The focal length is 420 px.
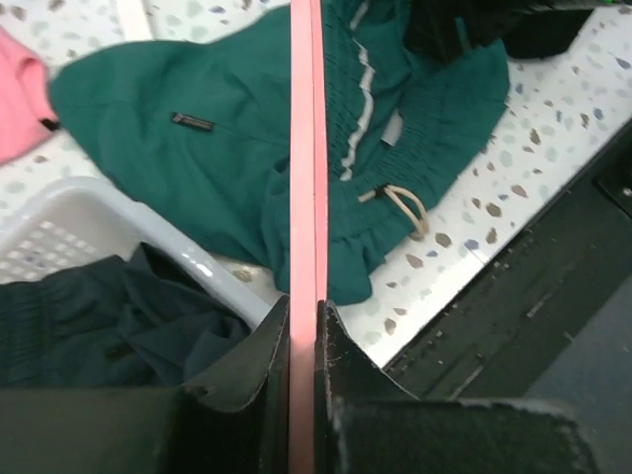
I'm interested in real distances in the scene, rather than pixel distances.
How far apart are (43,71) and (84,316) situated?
11.08 inches

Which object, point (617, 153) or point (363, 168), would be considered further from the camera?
point (617, 153)

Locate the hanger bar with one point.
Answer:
(306,134)

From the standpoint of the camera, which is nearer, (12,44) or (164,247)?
(164,247)

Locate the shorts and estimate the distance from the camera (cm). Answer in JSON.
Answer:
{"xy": [195, 155], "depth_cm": 39.6}

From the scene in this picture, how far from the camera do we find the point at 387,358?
0.418 m

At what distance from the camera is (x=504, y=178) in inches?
18.60

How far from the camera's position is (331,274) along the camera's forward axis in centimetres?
35.2

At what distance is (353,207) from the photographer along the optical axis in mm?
359

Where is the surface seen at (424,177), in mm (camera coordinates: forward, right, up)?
(430, 113, 62)

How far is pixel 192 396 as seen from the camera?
0.034 m

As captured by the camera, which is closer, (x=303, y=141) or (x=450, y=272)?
(x=303, y=141)

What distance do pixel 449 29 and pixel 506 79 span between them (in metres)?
0.150

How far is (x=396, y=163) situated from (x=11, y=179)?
0.390 metres

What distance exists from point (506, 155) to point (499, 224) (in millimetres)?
86

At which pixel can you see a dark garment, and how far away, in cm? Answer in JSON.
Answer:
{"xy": [87, 317], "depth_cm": 33.5}

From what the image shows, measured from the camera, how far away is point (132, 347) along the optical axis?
1.053 feet

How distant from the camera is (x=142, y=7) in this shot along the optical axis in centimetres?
46.6

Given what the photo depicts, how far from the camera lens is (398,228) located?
396 mm

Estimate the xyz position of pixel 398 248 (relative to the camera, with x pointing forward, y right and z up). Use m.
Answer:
(0.445, 0.088, -0.012)

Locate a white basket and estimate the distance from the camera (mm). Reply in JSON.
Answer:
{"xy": [44, 231], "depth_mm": 332}
